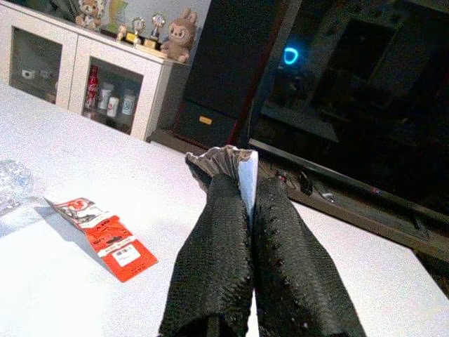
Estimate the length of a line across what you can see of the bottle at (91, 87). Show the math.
Real size ≈ 17.2 cm
Opposite edges: (89, 107), (95, 66)
Apparent size = sqrt((95 - 89)^2 + (107 - 66)^2) = 41 px
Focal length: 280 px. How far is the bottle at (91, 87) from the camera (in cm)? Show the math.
Depth = focal length * real size / apparent size = 280 * 17.2 / 41 = 117.5 cm
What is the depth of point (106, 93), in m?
1.197
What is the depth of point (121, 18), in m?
1.325
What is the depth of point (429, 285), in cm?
50.8
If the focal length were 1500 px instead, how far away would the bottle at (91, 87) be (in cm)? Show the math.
Depth = focal length * real size / apparent size = 1500 * 17.2 / 41 = 629.3 cm
